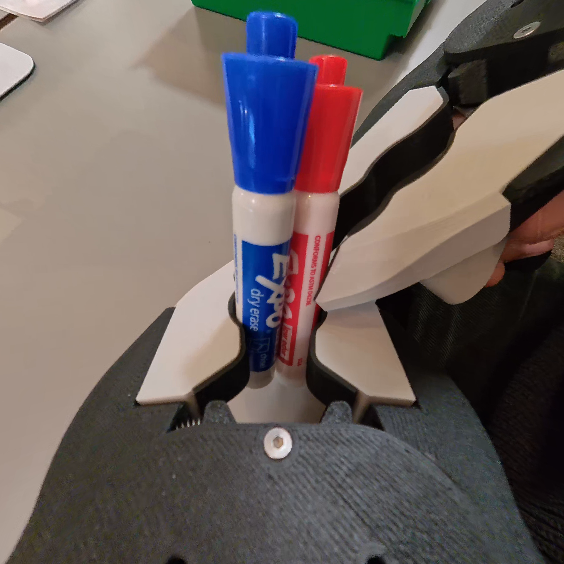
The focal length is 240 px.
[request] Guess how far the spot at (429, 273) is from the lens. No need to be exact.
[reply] 0.07 meters
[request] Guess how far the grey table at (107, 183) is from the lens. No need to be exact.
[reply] 0.23 meters
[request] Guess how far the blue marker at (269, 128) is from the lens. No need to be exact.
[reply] 0.05 meters
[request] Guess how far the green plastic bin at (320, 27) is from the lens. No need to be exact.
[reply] 0.26 meters
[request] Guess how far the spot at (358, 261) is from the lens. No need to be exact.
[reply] 0.07 meters
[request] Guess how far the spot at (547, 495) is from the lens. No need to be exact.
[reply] 0.14 meters
